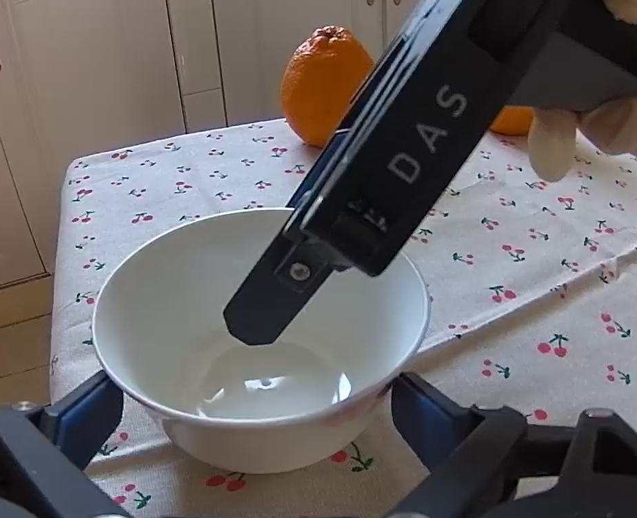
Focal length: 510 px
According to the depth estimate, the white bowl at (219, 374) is 0.185 m from the camera.
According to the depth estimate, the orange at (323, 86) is 0.349 m from the camera.
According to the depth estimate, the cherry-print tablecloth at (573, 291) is 0.245 m from the camera.
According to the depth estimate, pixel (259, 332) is 0.142 m from the camera.
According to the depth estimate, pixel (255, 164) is 0.369 m from the camera.
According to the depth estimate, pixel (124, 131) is 0.934 m from the camera.
